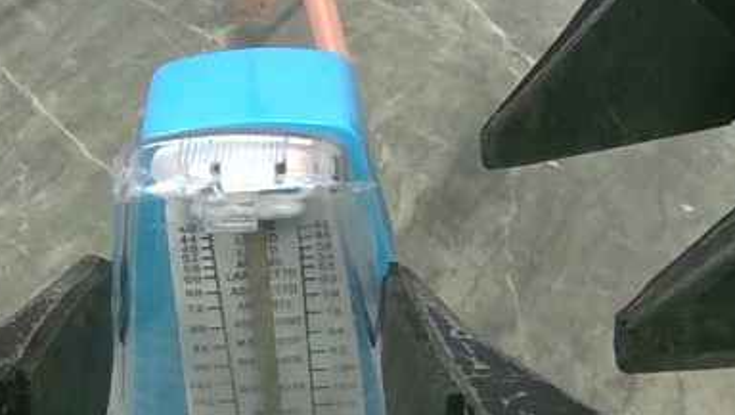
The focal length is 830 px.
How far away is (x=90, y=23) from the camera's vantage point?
53.6 cm

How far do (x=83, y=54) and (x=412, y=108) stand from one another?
21.4 centimetres

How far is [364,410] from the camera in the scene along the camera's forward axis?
0.445 ft

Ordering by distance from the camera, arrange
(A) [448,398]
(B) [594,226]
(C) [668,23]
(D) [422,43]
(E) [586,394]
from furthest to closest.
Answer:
(D) [422,43]
(B) [594,226]
(E) [586,394]
(C) [668,23]
(A) [448,398]

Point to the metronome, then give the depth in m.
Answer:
(257,287), 0.129 m

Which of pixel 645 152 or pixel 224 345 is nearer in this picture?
pixel 224 345

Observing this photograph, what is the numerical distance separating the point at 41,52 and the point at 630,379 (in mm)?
396

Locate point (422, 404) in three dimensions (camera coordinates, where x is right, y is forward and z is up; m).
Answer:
(0.006, 0.097, -0.023)

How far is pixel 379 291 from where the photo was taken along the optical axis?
0.465 feet

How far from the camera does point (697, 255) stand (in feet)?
0.506

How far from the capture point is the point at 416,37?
1.712 ft

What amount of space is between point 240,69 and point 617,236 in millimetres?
288

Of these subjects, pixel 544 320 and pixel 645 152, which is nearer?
pixel 544 320

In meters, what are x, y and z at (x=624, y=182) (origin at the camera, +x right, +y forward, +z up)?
(0.126, 0.422, 0.013)

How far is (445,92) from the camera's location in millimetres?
479

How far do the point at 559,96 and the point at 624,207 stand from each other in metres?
0.193

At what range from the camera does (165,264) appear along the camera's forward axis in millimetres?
128

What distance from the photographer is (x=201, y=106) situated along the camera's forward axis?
138 mm
